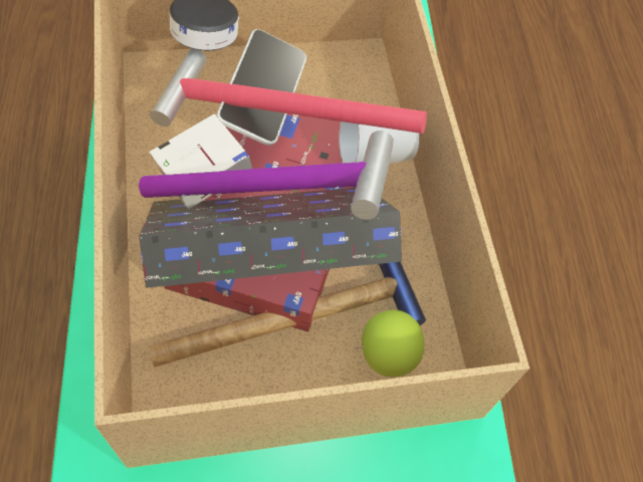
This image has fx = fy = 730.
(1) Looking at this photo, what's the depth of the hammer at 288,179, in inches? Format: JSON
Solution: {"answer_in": 30.1}
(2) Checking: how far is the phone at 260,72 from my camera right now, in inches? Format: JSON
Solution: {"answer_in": 36.2}
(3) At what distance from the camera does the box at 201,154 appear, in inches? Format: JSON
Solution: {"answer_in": 33.1}
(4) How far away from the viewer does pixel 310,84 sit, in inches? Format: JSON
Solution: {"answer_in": 41.8}
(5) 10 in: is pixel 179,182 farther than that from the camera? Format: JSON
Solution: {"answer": true}
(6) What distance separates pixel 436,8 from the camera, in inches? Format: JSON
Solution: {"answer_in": 95.6}
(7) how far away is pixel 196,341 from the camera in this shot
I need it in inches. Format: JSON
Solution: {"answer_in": 32.8}
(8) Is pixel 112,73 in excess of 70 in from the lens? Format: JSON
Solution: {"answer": false}
